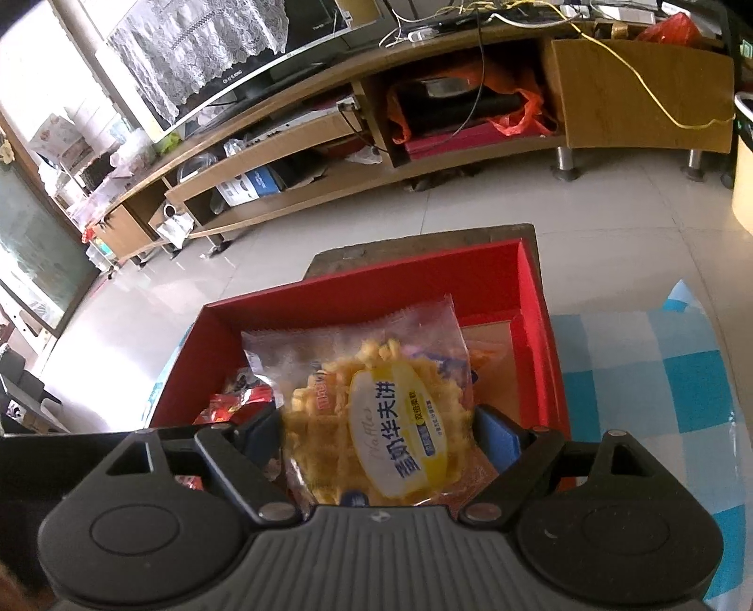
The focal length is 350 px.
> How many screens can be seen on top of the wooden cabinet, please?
There is one screen on top of the cabinet.
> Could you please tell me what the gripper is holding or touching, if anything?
The gripper is holding a clear plastic package of waffles with Chinese writing on its label.
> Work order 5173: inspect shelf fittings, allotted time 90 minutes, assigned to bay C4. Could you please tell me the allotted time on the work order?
90 minutes
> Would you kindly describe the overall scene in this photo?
A black gripper is in front of an open red box that sits on a surface with a blue and white checked cloth. Behind it is a long, low wooden cabinet with a screen partly covered by a lace cloth, along with various cables and bags. The floor is covered in pale, shiny tiles.
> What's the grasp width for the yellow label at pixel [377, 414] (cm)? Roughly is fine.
3 centimeters
